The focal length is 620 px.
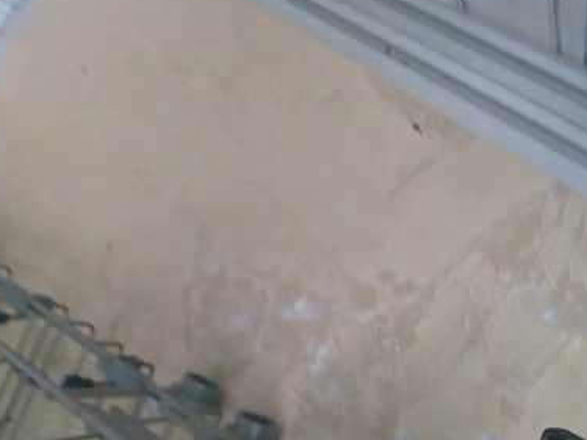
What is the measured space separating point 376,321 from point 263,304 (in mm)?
78

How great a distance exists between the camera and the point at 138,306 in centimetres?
45.3

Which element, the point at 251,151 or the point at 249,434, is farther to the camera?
the point at 251,151

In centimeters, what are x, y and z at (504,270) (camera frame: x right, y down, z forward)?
(11.9, 2.9, 36.2)

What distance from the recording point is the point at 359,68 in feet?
1.40

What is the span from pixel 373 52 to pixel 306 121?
2.59 inches

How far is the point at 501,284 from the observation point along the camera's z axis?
14.21 inches

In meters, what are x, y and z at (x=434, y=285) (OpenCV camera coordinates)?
(0.083, 0.039, 0.375)

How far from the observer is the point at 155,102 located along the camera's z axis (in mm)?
491

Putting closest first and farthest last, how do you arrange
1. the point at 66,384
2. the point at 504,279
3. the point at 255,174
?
1. the point at 66,384
2. the point at 504,279
3. the point at 255,174

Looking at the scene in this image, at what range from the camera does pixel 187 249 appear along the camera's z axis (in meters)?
0.45

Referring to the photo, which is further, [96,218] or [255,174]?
[96,218]

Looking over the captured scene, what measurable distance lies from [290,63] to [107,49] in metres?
0.18

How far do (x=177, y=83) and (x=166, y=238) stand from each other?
0.12m

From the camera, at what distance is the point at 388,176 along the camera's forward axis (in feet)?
1.32

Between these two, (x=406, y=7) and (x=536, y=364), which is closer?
(x=536, y=364)

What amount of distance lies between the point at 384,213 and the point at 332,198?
37 mm

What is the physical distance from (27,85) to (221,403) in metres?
0.35

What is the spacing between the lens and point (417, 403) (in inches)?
14.28

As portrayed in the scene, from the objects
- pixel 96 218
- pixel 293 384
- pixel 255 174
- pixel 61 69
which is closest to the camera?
pixel 293 384

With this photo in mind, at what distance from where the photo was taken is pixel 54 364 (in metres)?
0.47

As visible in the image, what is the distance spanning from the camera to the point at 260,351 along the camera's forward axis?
40.8 centimetres

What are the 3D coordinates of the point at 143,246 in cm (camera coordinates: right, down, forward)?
(-11.5, 2.0, 46.4)
